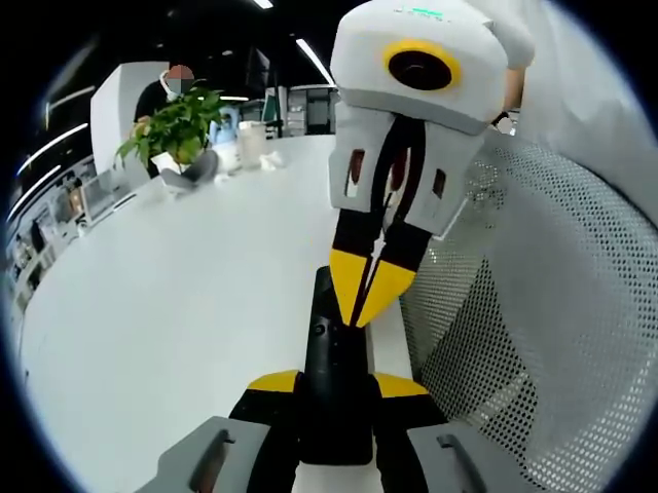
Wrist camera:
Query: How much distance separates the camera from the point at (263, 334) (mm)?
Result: Approx. 150 millimetres.
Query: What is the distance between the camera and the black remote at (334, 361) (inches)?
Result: Approx. 4.8 inches.
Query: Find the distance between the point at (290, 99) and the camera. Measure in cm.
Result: Approx. 495.4 centimetres.
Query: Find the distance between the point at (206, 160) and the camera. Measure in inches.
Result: Approx. 18.4 inches.
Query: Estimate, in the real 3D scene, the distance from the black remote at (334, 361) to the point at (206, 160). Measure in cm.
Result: Approx. 61.8 centimetres.
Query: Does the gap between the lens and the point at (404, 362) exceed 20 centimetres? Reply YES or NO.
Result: NO.
